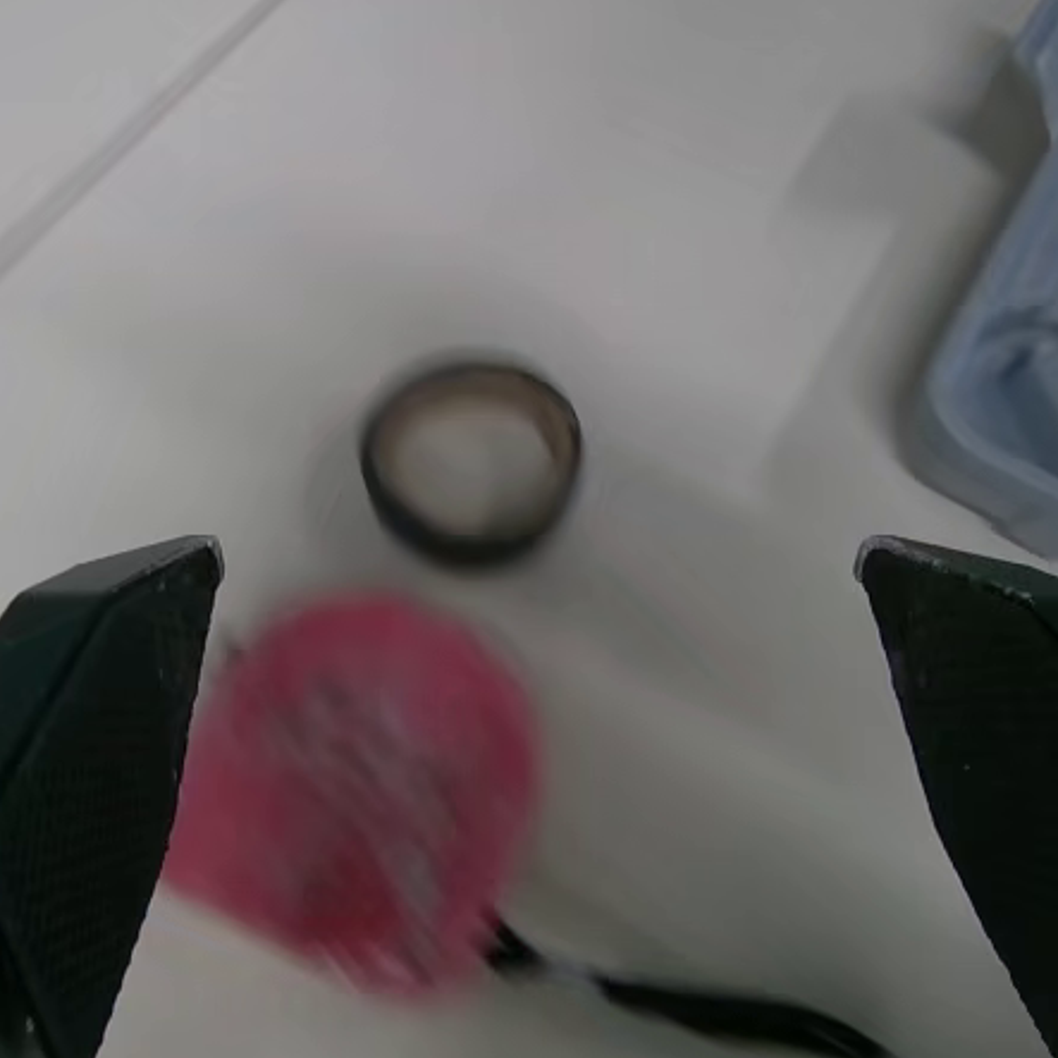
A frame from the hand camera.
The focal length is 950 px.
Q: How wide does the hand have to open to take the dark tape roll at column 452, row 388? Use m. Digits only.
A: 0.042
